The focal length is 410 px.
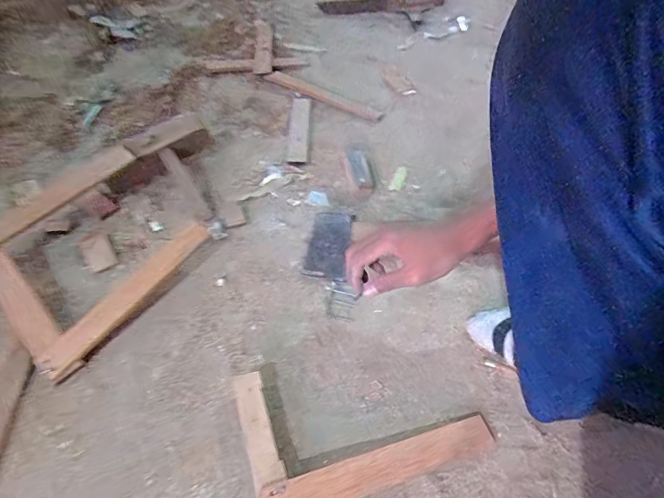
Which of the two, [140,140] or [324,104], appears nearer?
[140,140]

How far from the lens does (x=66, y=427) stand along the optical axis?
443 mm

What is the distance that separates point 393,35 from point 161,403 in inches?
40.71

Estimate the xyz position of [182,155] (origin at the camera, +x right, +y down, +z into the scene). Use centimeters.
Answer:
(-25.4, -15.9, 69.9)

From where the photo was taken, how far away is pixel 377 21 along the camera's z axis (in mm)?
1128

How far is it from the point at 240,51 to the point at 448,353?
0.840 meters

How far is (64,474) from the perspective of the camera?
41.5 cm

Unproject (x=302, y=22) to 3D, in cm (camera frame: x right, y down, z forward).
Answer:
(-8.2, -61.3, 111.6)

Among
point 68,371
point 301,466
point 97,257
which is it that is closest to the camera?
point 301,466

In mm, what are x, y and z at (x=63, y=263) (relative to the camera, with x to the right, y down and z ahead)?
(-384, 21, 585)

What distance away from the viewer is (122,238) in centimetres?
61.4

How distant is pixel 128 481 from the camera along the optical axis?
41.5cm

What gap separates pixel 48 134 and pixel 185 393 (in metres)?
0.574

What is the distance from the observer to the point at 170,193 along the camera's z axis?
675 millimetres

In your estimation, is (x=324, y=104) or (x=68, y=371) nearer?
(x=68, y=371)

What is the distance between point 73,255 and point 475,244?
55.2 cm

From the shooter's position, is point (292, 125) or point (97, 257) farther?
point (292, 125)

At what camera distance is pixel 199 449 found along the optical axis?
0.438 meters

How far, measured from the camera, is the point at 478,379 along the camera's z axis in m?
0.506

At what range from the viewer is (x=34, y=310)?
51.4 cm

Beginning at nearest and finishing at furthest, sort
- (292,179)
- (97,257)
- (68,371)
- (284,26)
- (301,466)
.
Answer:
(301,466) < (68,371) < (97,257) < (292,179) < (284,26)

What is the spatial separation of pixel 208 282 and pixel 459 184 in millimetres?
465

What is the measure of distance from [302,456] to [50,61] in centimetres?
101.3
